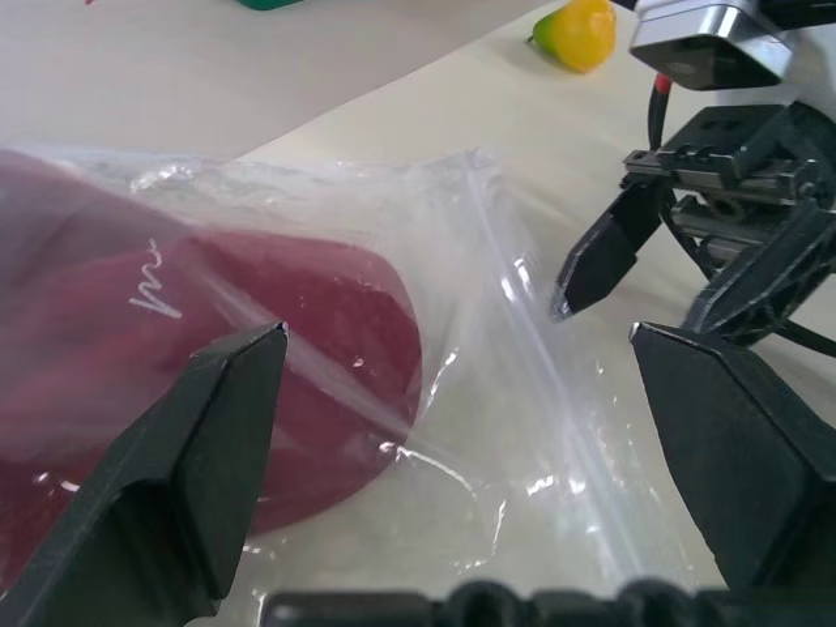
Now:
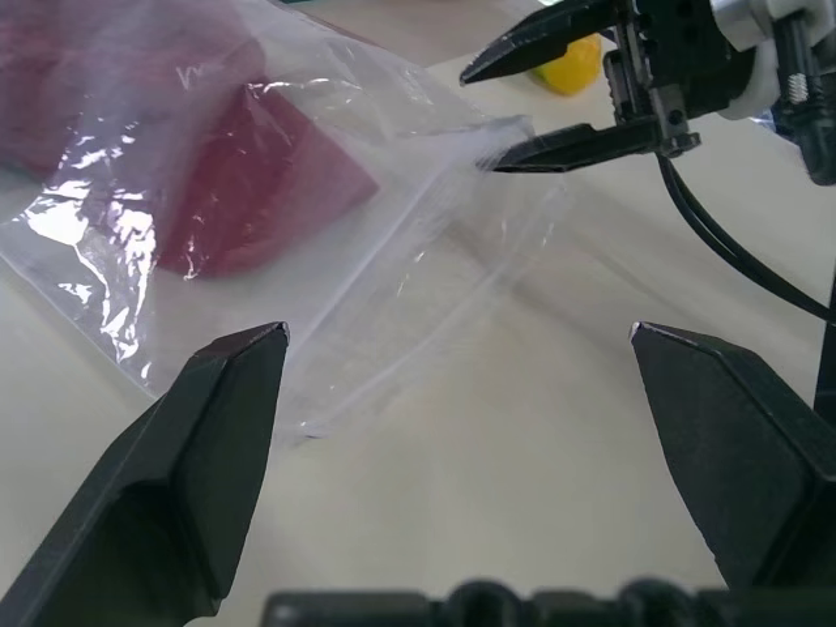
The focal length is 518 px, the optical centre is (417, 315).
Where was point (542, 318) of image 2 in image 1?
[588, 316]
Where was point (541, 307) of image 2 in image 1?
hidden
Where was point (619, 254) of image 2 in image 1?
[655, 239]
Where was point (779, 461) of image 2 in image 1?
on the gripper
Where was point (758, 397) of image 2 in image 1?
on the gripper
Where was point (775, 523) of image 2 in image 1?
on the gripper
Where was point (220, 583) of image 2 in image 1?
on the gripper
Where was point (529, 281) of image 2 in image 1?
hidden
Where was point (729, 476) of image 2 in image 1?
on the gripper
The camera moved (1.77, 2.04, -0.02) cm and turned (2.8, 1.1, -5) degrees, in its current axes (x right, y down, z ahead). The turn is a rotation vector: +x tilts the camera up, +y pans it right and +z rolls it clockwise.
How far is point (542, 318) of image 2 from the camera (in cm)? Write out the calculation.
Match in image 1: (588, 316)
Lens distortion: small
With the camera's turn undone = (588, 316) rotated by (-2.8, -1.1, 5) degrees = (576, 356)
Shift in y = 356 - 318 = 38 px
Pixels from centre = 356 - 315 = 41 px
Depth = (focal length × move down - pixels from centre × move ahead) / shift = (518 × 2.04 - 41 × (-0.02)) / 38 = (1056.72 - (-0.82)) / 38 = 1057.54 / 38 = 27.8 cm
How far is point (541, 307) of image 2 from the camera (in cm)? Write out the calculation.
Match in image 1: hidden, so can't triangulate
Depth ≈ 28.0 cm
